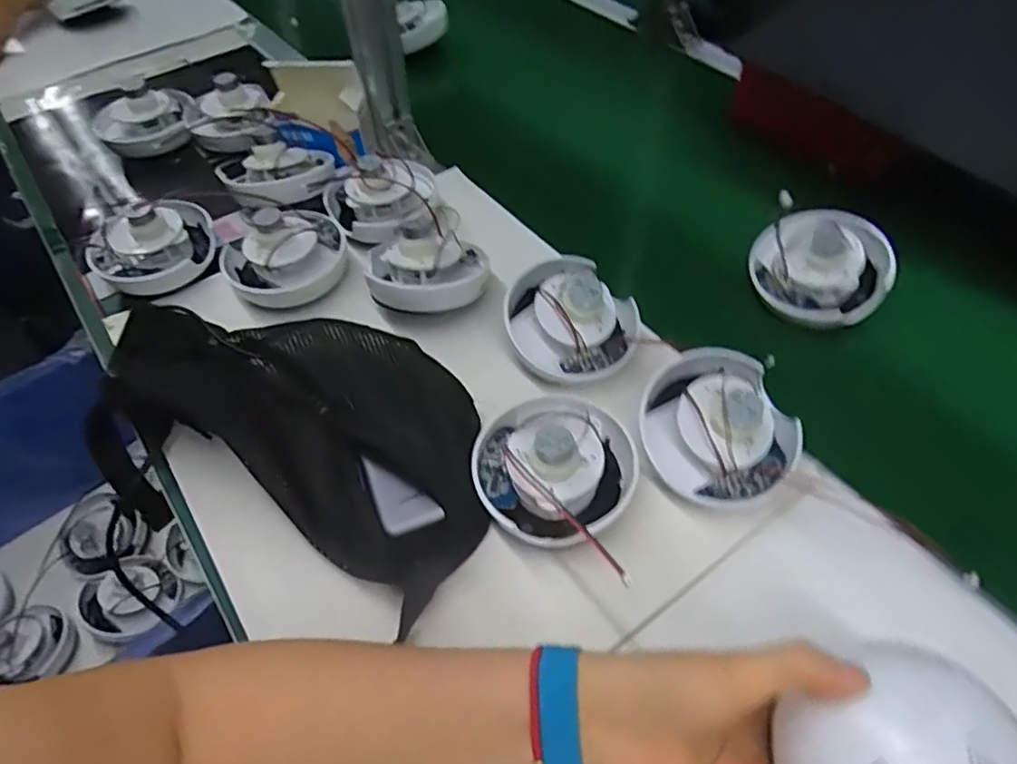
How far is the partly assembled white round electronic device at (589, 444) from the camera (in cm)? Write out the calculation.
Opposite edges: (472, 472), (639, 472)
Actual size ≈ 11.1 cm
Apparent size = 639 - 472 = 167 px
Focal length ≈ 650 px
Distance from the camera = focal length * actual size / apparent size = 650 * 11.1 / 167 = 43.2 cm
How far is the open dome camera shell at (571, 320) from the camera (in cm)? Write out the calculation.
Opposite edges: (503, 320), (641, 320)
Actual size ≈ 10.8 cm
Apparent size = 641 - 503 = 138 px
Distance from the camera = focal length * actual size / apparent size = 650 * 10.8 / 138 = 50.9 cm
